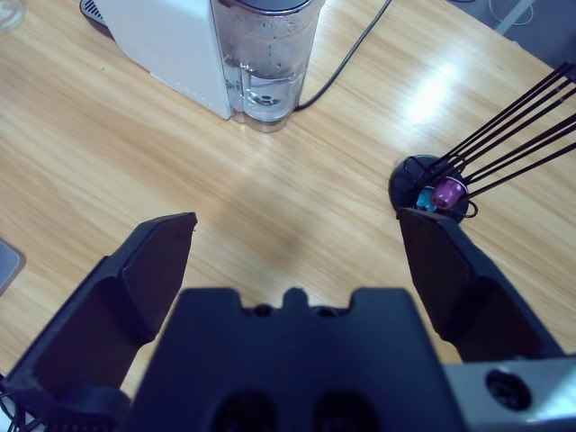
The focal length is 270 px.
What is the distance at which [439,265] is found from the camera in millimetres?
86

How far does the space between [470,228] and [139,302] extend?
0.403 m

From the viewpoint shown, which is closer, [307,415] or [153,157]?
[307,415]

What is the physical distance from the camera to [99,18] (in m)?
0.343

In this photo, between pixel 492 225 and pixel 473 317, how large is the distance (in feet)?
1.209

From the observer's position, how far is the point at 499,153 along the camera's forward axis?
39.6 centimetres

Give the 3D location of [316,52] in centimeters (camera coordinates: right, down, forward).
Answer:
(3.2, -26.3, 39.9)

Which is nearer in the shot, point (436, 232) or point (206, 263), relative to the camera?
point (436, 232)

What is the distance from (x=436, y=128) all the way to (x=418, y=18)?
207mm

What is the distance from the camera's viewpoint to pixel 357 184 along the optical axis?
35.9cm

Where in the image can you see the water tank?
(268, 63)

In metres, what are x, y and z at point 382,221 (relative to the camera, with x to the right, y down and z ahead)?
(0.114, -0.008, 0.350)

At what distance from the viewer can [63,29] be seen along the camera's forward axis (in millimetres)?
362

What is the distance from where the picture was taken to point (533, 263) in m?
0.362

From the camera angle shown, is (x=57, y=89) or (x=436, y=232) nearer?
(x=436, y=232)

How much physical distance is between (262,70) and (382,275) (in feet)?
0.871

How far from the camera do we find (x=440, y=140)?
15.30 inches

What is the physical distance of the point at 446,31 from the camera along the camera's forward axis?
43.9 cm
